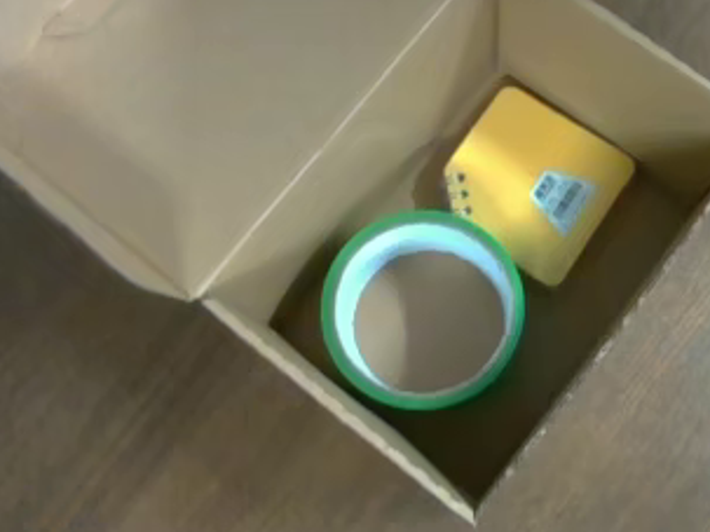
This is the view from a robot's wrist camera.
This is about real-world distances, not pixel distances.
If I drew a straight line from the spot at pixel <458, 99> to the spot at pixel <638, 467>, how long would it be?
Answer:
Approximately 20.6 centimeters
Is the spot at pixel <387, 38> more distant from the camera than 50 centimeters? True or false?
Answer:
False
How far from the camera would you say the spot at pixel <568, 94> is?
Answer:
Approximately 37.3 centimeters
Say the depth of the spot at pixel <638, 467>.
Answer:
Approximately 35.0 centimeters
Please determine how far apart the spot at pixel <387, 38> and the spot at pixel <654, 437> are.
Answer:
Approximately 22.2 centimeters
